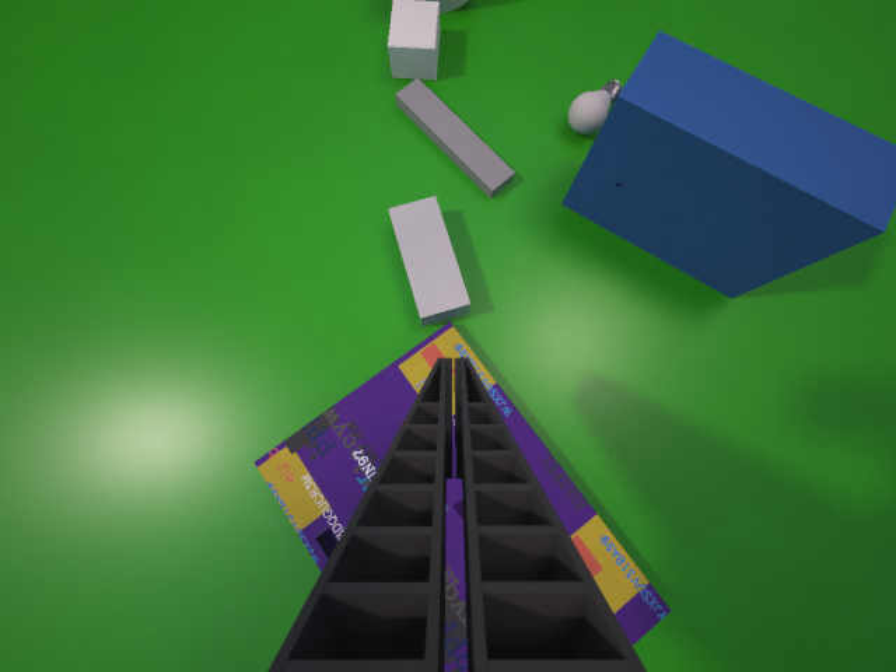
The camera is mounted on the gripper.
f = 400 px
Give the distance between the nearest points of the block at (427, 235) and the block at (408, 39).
approximately 9.7 cm

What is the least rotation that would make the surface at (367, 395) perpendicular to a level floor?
approximately 90°

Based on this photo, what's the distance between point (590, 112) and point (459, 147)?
approximately 8.0 cm

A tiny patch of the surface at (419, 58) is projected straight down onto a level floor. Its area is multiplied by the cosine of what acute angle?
approximately 90°

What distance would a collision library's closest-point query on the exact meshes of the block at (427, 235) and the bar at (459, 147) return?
approximately 3.2 cm

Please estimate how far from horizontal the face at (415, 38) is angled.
approximately 0°

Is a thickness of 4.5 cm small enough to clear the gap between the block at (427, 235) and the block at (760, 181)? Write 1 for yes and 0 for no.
1

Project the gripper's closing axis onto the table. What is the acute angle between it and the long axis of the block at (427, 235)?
approximately 74°

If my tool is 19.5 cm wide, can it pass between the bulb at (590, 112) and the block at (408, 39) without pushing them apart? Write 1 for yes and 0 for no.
0

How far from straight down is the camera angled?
approximately 12°

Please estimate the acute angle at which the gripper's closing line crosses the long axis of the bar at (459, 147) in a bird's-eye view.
approximately 49°

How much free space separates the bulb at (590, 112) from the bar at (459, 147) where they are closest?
approximately 5.0 cm

